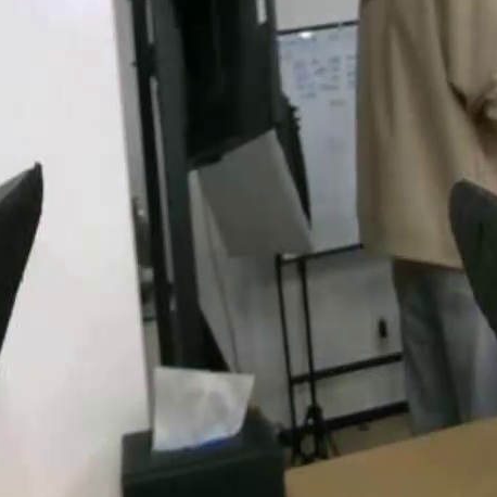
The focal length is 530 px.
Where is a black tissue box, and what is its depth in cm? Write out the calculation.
Location: (213, 494)
Endpoints: (121, 483), (282, 474)
Size in pixels = √((282 - 121)² + (483 - 474)²) = 161 px
Real size ≈ 19.3 cm
Depth = focal length · real size / size in pixels = 530 · 19.3 / 161 = 63.5 cm
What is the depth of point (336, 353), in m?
3.020
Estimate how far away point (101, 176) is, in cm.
78.5
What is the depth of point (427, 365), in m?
1.427
